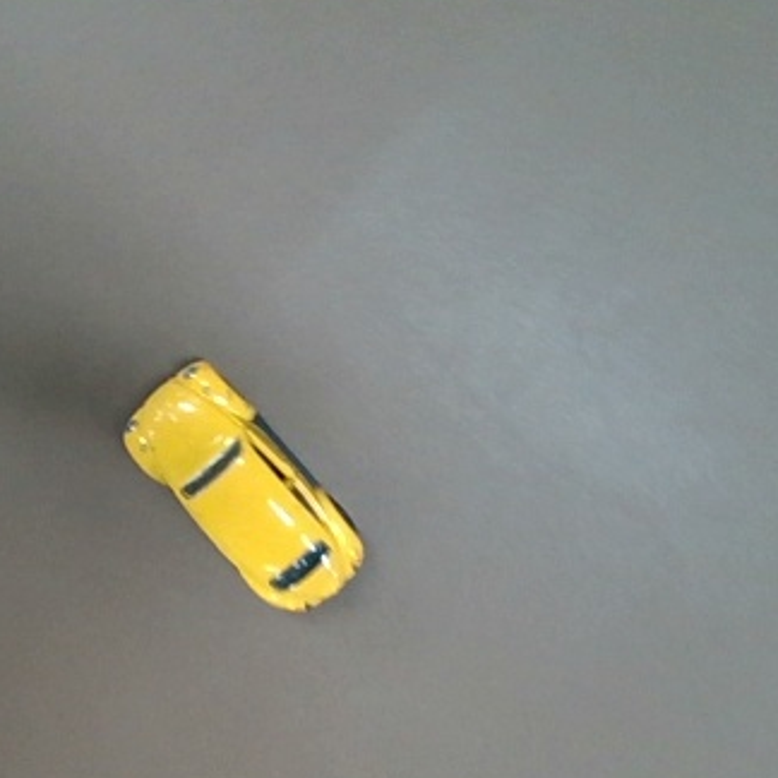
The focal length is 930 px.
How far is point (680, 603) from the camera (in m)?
0.37
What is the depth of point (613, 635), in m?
0.37
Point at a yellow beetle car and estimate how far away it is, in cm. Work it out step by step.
Pixel: (195, 435)
Edges: (156, 392), (337, 590)
Size in pixels = √((337 − 156)² + (590 − 392)²) = 268 px
Real size ≈ 9.9 cm
Depth = focal length × real size / size in pixels = 930 × 9.9 / 268 = 34.4 cm
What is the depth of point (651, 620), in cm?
37.0
